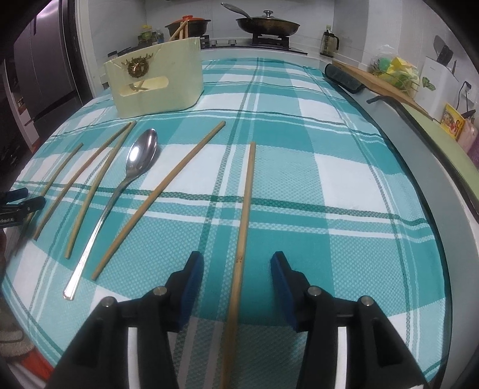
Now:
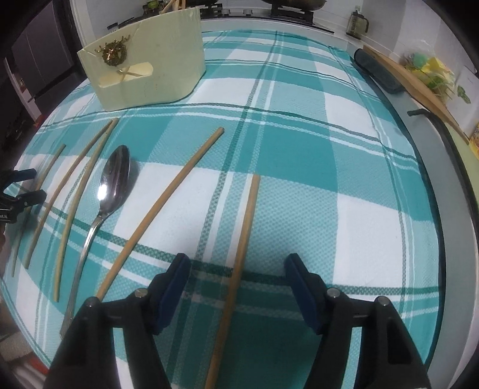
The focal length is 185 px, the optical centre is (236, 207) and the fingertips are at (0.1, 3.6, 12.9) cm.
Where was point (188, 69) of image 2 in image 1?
[194, 84]
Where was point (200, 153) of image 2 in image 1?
[210, 135]
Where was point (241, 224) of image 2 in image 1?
[246, 170]
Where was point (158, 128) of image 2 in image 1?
[173, 125]
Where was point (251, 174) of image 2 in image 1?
[248, 144]
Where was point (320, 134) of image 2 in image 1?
[296, 123]
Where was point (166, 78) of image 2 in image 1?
[178, 90]
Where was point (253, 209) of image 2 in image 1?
[253, 162]
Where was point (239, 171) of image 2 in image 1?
[240, 143]
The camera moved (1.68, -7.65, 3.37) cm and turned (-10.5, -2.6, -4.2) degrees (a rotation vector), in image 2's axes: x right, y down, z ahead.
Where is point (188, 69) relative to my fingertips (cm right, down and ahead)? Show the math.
Same point in image 1: (194, 84)
Lens distortion: large, but it has little effect on this depth
Without the rotation = (194, 84) rotated by (10.5, 2.6, 4.2) degrees = (209, 26)
Disparity in y = 26 - 69 = -43 px
Pixels from centre = 26 - 207 = -181 px
Depth = (focal length · move down - pixels from centre · move ahead) / disparity = (185 · (-7.65) - (-181) · 3.37) / (-43) = (-1415.25 - (-609.97)) / (-43) = -805.28 / (-43) = 18.7 cm
Right of the camera ≈ -6.3 cm
Down from the camera ≈ -18.1 cm
Offset = (right, down, depth) - fingertips = (-6.3, -18.1, 18.7) - (0.1, 3.6, 12.9) = (-6.4, -21.7, 5.8) cm
Between the fingers? no
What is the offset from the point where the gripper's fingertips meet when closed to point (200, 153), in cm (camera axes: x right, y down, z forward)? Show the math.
Same point in image 1: (210, 135)
Lens distortion: small
Without the rotation = (210, 135) rotated by (10.5, 2.6, 4.2) degrees = (224, 91)
Disparity in y = 91 - 153 = -62 px
Pixels from centre = 91 - 207 = -116 px
Depth = (focal length · move down - pixels from centre · move ahead) / disparity = (185 · (-7.65) - (-116) · 3.37) / (-62) = (-1415.25 - (-390.92)) / (-62) = -1024.33 / (-62) = 16.5 cm
Right of the camera ≈ -3.3 cm
Down from the camera ≈ -5.1 cm
Offset = (right, down, depth) - fingertips = (-3.3, -5.1, 16.5) - (0.1, 3.6, 12.9) = (-3.4, -8.7, 3.6) cm
Between the fingers? no
